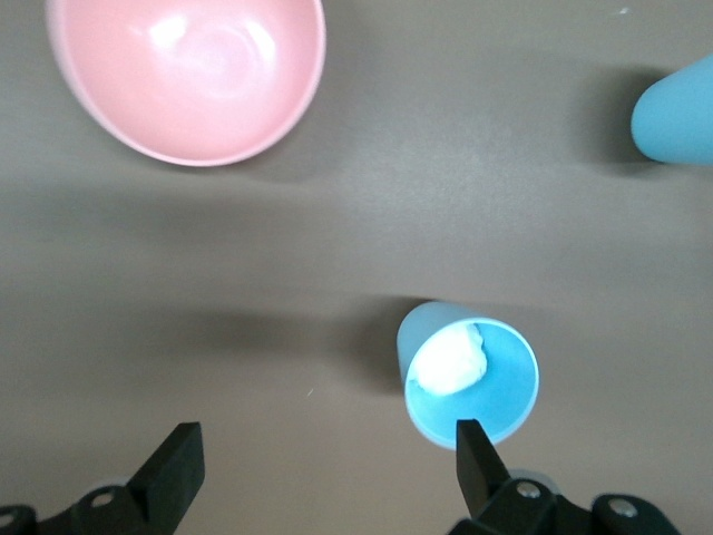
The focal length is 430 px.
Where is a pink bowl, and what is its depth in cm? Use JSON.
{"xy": [198, 83], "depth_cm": 26.5}
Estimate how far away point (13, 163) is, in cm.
27.2
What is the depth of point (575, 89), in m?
0.29
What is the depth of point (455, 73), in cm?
28.4
